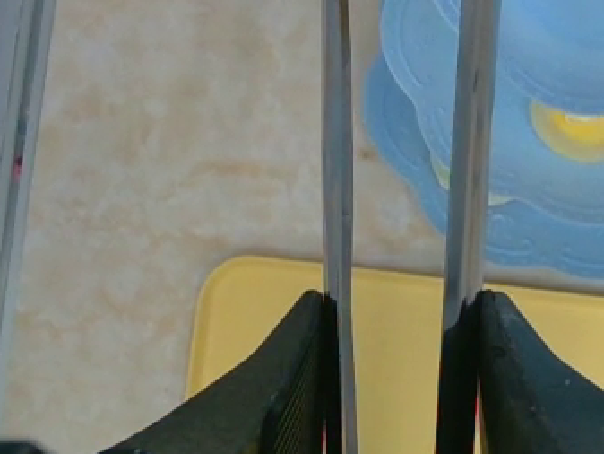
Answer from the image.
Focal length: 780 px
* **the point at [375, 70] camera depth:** 498 millimetres
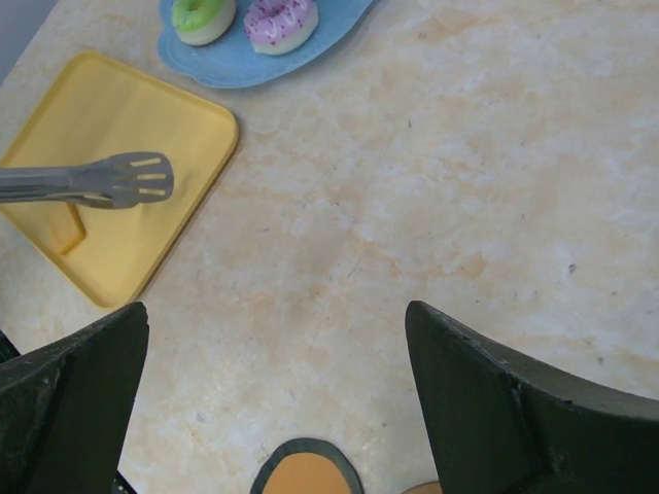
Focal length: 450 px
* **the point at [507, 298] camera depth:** 296 millimetres
